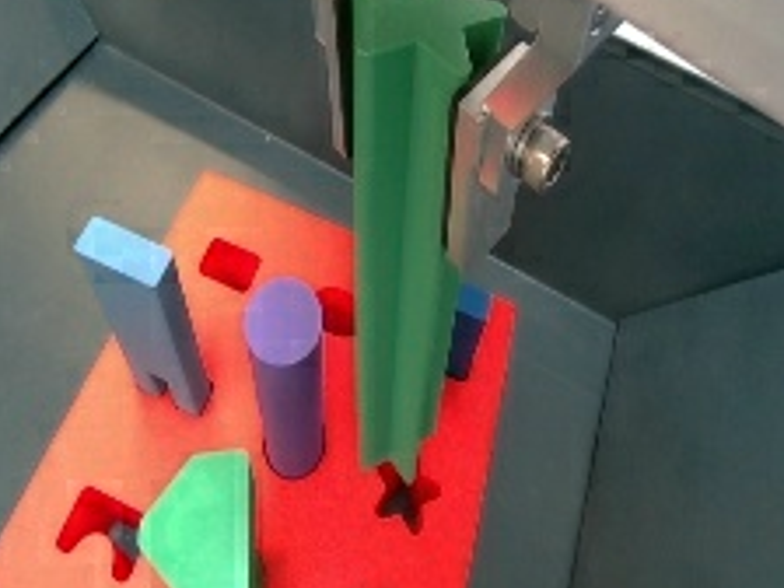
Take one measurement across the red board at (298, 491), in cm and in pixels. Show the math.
Physical span ≈ 22.4 cm
Opposite edges: (83, 395), (466, 567)
Apparent span = √((466 − 83)² + (567 − 395)²) = 420 px
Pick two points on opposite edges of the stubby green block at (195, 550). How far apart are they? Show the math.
Physical span ≈ 3.6 cm
Opposite edges: (145, 554), (253, 546)
Apparent span = √((253 − 145)² + (554 − 546)²) = 108 px
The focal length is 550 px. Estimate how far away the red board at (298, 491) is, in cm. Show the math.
Depth = focal length × physical span ÷ apparent span = 550 × 22.4 ÷ 420 = 29.3 cm
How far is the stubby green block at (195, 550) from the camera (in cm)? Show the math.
Depth = focal length × physical span ÷ apparent span = 550 × 3.6 ÷ 108 = 18.3 cm
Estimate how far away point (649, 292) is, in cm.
40.7
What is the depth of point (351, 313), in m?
0.368
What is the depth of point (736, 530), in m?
0.290
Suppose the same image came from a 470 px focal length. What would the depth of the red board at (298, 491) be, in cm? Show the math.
Depth = focal length × physical span ÷ apparent span = 470 × 22.4 ÷ 420 = 25.1 cm
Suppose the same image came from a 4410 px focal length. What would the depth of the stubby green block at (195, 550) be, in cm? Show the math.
Depth = focal length × physical span ÷ apparent span = 4410 × 3.6 ÷ 108 = 147.0 cm
